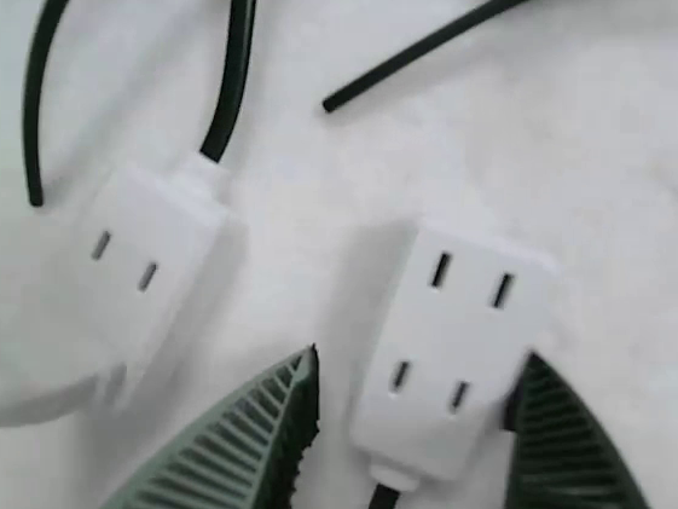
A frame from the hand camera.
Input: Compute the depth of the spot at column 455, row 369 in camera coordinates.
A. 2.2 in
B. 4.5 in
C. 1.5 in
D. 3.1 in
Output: B.
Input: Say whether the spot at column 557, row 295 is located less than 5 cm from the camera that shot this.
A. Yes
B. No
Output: B.
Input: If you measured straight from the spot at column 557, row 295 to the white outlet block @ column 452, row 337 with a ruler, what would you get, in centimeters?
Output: 2.9 cm
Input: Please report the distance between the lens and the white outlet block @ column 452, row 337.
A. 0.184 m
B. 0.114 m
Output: B.
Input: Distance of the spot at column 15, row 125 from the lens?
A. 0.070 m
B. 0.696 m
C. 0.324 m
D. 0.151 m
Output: D.
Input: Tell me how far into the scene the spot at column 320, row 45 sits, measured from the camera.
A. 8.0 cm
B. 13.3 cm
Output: B.
